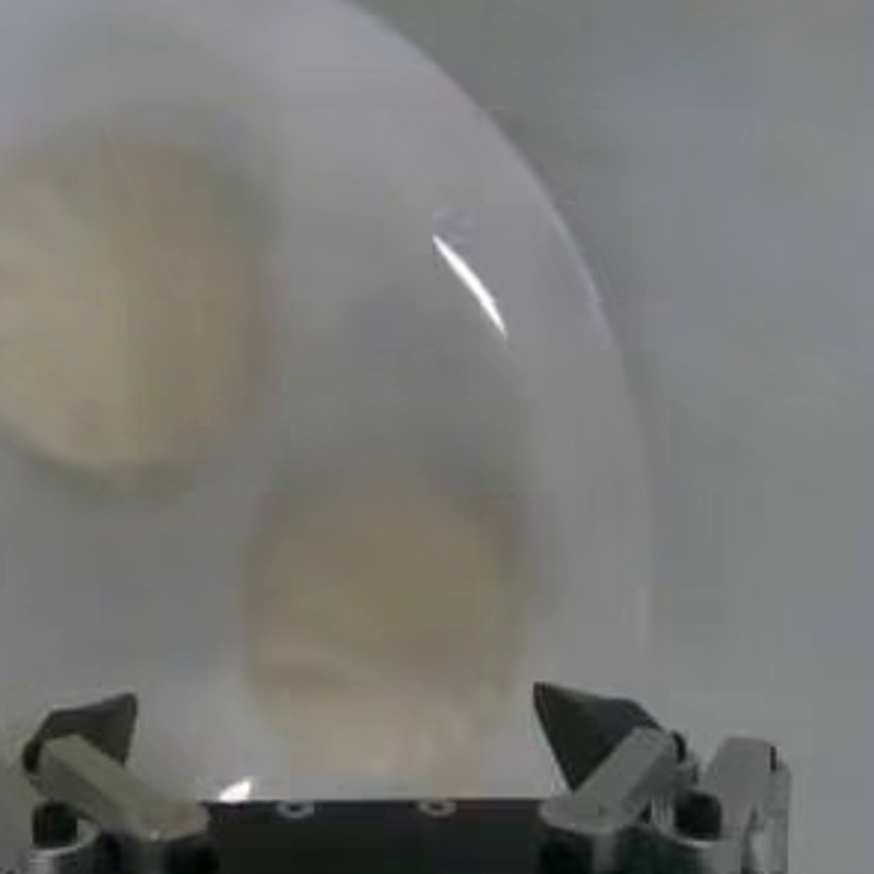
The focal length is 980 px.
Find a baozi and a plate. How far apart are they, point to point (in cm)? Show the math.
Baozi: at (380, 620), depth ≈ 27.3 cm
Plate: at (531, 309), depth ≈ 27.6 cm
Difference across the image ≈ 9.7 cm
Depth difference = 27.6 − 27.3 = 0.3 cm
Distance = √(difference across the image² + depth difference²) = √(9.7² + 0.3²) = 9.7 cm
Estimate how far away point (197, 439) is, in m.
0.261
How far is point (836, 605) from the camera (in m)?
0.318
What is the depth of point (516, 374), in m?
0.278
